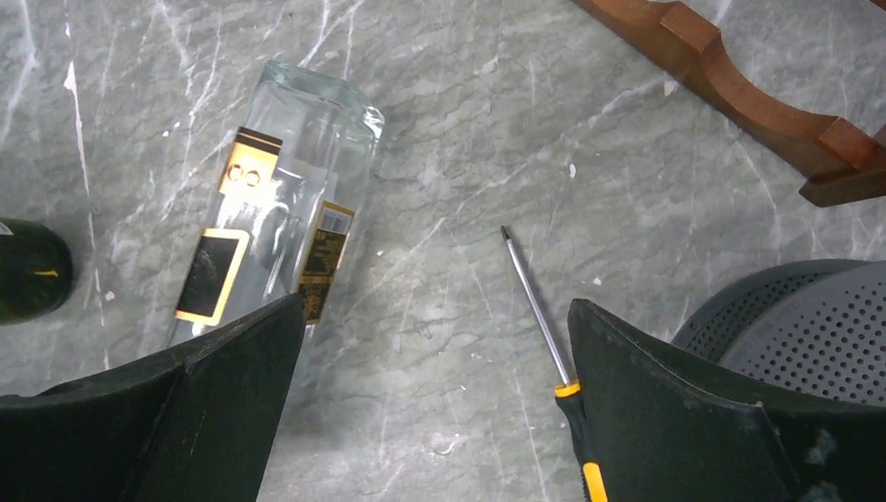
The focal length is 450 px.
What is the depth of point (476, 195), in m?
0.282
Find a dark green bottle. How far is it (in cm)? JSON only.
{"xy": [35, 255], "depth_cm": 29.8}
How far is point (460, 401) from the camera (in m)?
0.279
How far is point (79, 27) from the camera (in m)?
0.333
